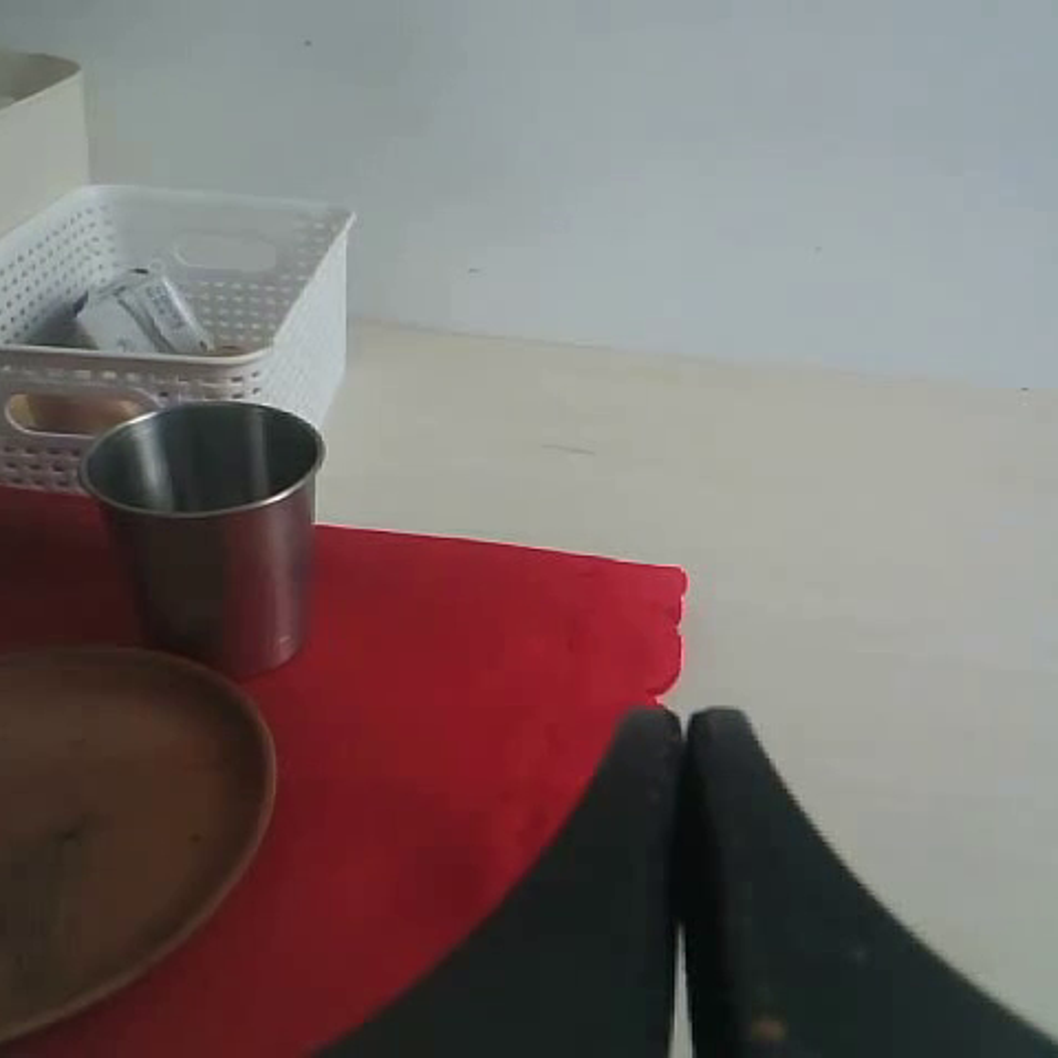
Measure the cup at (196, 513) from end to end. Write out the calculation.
Actual span ≈ 9.2 cm
Edge pixels: (184, 653), (206, 405)
Span in pixels = √((206 − 184)² + (653 − 405)²) = 249 px
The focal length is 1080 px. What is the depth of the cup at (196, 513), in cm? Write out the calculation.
Depth = focal length × actual span ÷ span in pixels = 1080 × 9.2 ÷ 249 = 39.9 cm
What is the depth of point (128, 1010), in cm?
27.9
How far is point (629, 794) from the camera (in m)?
0.10
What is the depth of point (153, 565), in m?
0.36
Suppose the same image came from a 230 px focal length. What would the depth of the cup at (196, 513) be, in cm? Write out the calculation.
Depth = focal length × actual span ÷ span in pixels = 230 × 9.2 ÷ 249 = 8.5 cm
